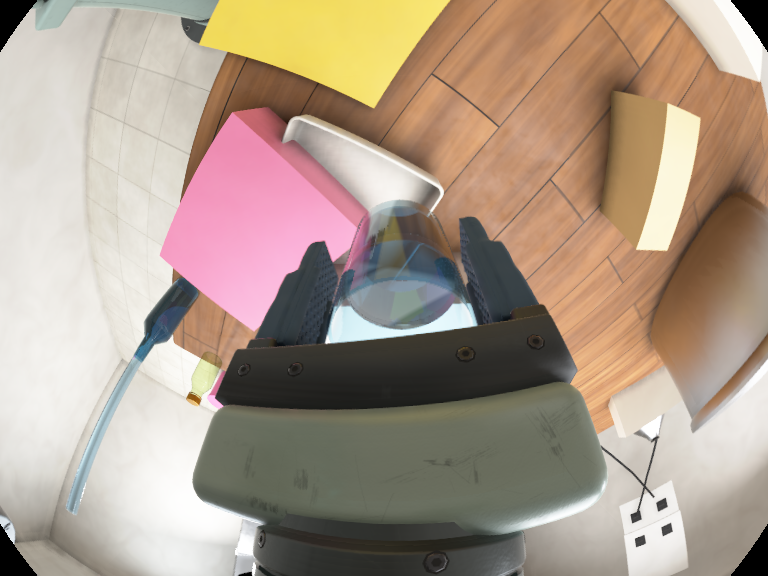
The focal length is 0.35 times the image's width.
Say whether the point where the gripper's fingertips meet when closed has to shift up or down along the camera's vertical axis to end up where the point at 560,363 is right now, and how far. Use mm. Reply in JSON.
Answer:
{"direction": "down", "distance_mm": 39}

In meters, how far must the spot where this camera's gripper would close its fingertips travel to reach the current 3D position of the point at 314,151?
0.255

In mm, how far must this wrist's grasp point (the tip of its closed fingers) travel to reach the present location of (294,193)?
197

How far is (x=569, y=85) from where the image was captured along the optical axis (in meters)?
0.252

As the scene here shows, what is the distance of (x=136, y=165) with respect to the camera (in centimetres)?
101.0

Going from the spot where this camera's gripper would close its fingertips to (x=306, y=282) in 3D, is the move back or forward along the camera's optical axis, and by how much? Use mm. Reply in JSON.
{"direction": "back", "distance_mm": 34}

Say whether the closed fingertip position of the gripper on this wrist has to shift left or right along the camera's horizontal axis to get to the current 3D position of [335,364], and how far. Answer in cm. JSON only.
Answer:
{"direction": "left", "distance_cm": 1.8}

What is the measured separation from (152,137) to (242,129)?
4.746 ft

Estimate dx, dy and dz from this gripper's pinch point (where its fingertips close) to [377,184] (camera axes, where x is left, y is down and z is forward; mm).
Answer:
(15, -120, 201)

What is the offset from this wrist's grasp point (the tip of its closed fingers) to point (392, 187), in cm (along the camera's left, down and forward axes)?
(-0.6, -11.6, 20.3)

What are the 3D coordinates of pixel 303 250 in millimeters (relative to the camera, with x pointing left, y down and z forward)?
(104, -48, 338)

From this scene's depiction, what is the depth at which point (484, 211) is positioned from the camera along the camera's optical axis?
1.301ft

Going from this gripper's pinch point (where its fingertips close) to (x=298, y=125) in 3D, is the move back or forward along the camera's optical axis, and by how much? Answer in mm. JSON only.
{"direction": "forward", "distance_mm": 144}

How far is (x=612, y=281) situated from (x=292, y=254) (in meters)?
0.653

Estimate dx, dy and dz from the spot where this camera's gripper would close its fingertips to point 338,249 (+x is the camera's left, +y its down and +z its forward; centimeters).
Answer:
(6.3, -2.7, 18.4)

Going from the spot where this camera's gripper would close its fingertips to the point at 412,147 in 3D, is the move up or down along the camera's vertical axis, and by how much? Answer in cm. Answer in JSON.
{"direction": "up", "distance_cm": 17.4}

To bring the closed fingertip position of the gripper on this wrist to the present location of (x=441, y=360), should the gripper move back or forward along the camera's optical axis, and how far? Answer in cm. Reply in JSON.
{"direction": "back", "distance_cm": 9.2}

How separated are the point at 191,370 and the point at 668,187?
3.406m

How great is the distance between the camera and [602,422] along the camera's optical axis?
105.2 centimetres

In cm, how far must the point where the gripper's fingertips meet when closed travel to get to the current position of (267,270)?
26.9
